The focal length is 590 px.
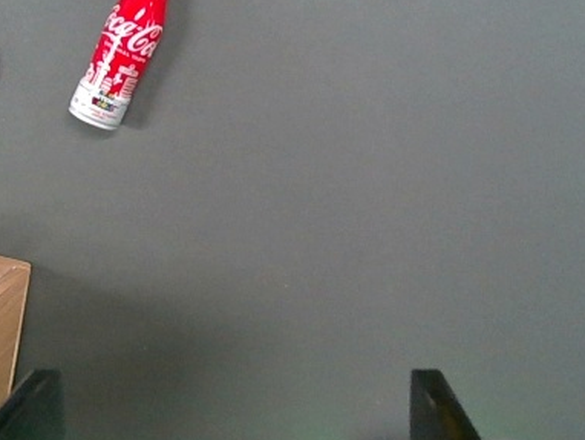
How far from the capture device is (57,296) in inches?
25.94

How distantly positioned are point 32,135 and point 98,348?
0.825 feet

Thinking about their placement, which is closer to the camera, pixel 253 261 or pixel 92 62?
pixel 92 62

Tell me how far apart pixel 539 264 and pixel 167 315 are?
0.424 meters

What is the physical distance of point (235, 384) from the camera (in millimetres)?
697

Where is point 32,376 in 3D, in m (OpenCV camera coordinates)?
(-0.060, 0.036, 0.137)

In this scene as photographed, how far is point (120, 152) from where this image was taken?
2.045 feet

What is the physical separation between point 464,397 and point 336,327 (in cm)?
17.9

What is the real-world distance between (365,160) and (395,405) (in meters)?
0.295

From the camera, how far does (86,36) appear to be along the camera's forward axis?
59.2 centimetres

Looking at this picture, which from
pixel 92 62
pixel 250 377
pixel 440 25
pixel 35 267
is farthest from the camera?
pixel 250 377

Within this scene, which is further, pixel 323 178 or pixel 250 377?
pixel 250 377

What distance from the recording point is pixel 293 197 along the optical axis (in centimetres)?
64.6

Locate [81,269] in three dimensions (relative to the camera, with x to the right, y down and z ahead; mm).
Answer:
(-235, 54, 653)

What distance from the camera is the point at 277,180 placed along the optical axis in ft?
2.099

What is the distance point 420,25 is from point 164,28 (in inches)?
10.47

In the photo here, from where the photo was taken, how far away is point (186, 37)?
598 millimetres

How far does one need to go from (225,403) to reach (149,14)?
44.3cm

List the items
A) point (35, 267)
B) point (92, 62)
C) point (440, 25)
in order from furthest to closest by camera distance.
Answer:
point (35, 267) → point (440, 25) → point (92, 62)

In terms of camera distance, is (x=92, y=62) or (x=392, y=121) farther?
(x=392, y=121)

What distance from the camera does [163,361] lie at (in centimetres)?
68.4

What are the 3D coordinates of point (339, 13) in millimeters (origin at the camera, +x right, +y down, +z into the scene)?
(48, -214, 600)

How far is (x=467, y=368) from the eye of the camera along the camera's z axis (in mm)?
708
